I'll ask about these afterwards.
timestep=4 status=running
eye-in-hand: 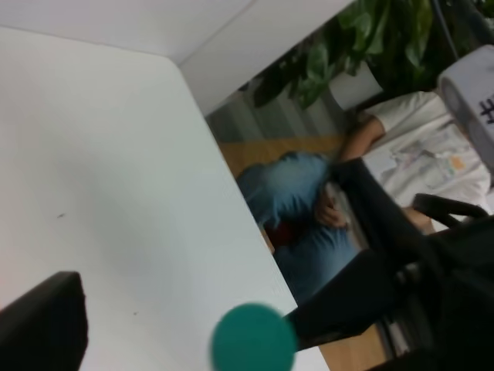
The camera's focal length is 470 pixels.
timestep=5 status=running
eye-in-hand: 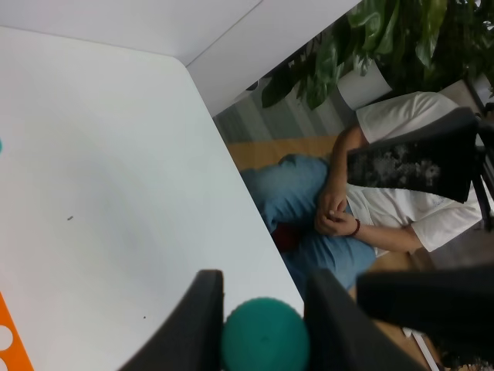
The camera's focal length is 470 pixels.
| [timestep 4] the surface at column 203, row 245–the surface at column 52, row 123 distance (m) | 0.227 |
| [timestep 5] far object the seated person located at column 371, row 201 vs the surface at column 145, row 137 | seated person located at column 371, row 201 |
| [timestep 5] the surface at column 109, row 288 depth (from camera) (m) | 0.439 |
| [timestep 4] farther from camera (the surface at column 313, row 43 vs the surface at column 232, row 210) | surface at column 313, row 43 |
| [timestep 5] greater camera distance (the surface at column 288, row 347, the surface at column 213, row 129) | surface at column 213, row 129 |
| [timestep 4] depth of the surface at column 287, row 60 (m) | 1.588 |
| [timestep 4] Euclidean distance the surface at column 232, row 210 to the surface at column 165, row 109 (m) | 0.173 |
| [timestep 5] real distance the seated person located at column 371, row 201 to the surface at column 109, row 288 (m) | 1.002 |
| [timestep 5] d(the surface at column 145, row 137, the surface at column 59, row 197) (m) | 0.167 |
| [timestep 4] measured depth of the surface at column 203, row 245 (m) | 0.595 |
